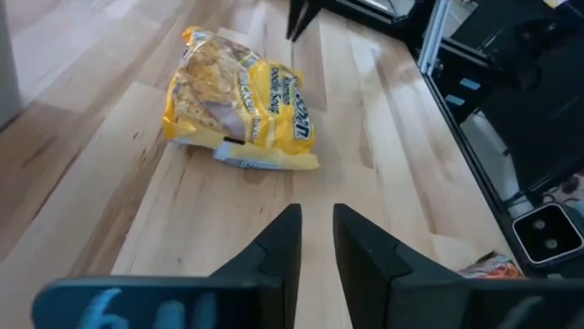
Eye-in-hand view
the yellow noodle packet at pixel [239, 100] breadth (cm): 10.6
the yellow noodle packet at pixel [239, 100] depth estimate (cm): 20.3
